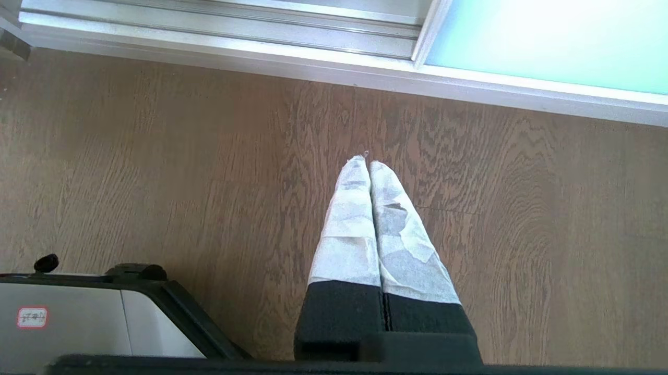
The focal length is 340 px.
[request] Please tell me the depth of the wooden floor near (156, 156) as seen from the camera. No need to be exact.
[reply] 64 cm
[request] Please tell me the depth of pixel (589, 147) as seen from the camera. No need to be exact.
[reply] 64 cm
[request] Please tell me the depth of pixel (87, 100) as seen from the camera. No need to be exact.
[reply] 65 cm
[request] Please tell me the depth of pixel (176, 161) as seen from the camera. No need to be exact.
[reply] 64 cm
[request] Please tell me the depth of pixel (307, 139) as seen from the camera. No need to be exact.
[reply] 64 cm
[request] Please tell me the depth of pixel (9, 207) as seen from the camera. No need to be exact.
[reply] 62 cm
